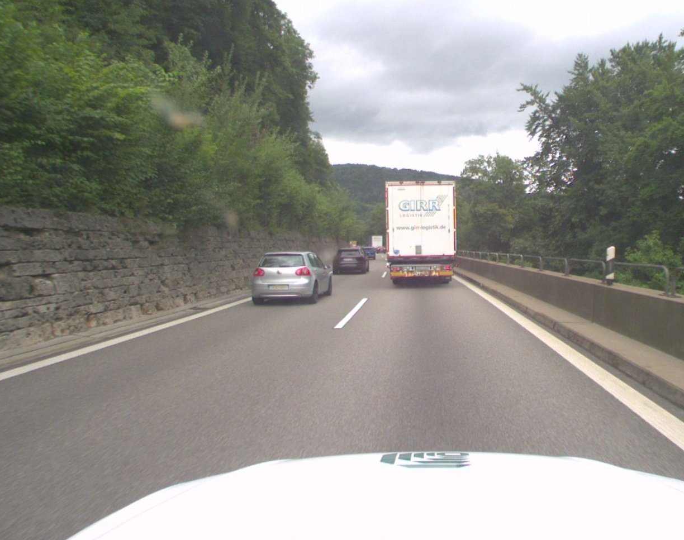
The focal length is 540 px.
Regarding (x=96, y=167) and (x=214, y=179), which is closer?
(x=96, y=167)

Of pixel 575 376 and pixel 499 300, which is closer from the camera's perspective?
pixel 575 376

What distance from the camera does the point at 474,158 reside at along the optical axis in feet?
192

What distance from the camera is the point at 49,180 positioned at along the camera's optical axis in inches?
433

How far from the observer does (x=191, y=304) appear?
50.6ft

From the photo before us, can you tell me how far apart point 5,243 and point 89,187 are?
8.90 ft

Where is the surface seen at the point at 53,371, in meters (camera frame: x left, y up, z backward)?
(3.61, -1.27, -7.64)

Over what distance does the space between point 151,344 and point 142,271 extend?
172 inches

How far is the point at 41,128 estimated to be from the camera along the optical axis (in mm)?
10396

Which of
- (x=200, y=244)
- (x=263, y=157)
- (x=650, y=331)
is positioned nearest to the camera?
(x=650, y=331)

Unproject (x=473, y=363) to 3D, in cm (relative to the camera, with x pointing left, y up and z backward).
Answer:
(-173, -119, -687)

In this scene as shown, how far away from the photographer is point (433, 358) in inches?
287

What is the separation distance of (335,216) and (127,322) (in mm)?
38714

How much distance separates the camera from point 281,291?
1388 centimetres

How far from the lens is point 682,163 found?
2283cm

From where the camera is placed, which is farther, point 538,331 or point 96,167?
point 96,167

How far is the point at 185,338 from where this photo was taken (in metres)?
10.1

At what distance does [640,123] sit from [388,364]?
2881cm

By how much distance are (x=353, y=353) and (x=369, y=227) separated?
1145 cm

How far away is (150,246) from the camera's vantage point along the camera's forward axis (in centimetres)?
1433

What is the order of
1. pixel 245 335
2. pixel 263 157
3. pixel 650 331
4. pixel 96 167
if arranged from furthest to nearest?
pixel 263 157, pixel 96 167, pixel 245 335, pixel 650 331

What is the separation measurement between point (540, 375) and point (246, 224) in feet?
57.2

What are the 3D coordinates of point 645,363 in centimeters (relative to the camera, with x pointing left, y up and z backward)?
(-348, -106, -580)
